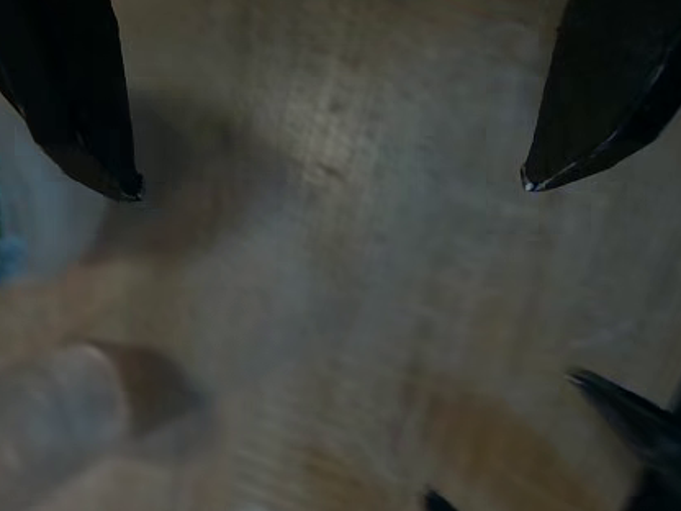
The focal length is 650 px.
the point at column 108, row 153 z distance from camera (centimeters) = 9
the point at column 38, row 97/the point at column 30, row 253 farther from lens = point at column 30, row 253
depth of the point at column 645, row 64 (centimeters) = 8
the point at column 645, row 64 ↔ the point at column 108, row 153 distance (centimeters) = 7
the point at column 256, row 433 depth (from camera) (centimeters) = 25
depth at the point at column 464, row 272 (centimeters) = 21
